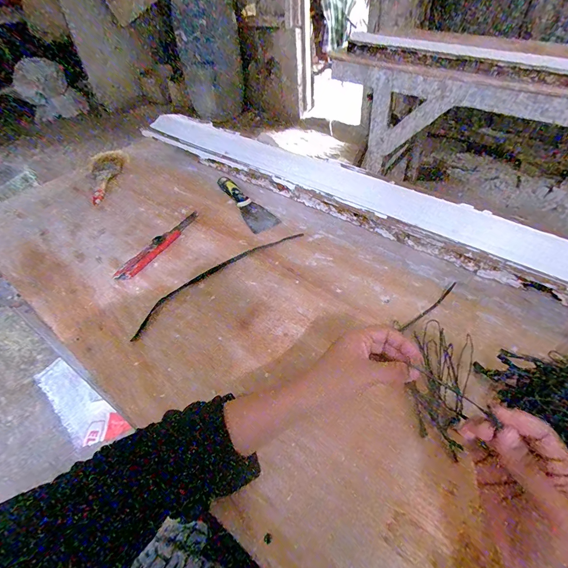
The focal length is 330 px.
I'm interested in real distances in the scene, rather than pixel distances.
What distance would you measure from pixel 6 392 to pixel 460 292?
1.653 meters

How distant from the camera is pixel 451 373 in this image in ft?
1.346

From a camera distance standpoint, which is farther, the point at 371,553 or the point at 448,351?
the point at 448,351

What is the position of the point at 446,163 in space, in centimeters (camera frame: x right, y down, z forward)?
(102.0, -75.8, 205.9)

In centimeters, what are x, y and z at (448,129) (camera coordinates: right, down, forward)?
(98.2, -92.3, 194.9)

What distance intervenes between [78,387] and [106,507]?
112.8 centimetres

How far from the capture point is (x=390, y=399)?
395 mm

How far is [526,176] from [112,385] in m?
2.343

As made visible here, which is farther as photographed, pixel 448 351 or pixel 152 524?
pixel 448 351

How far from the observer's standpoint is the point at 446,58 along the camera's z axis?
43.26 inches

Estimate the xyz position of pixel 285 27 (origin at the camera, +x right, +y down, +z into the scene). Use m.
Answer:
(0.015, -1.815, 2.266)

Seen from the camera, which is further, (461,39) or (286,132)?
(286,132)

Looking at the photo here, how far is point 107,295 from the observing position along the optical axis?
529 mm

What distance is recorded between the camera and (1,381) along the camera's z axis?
136.5cm

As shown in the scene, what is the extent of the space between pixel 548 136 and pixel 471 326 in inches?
78.98

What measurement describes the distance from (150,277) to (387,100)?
1194 millimetres

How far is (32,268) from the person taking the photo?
1.982ft

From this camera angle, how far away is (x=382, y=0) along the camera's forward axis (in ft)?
5.760

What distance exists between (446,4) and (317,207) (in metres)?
1.762

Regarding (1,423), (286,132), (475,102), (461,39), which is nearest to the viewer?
(475,102)

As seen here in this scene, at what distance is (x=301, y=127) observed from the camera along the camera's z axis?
258.3cm

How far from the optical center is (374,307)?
488 millimetres

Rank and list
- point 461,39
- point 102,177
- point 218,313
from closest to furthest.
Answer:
point 218,313 → point 102,177 → point 461,39
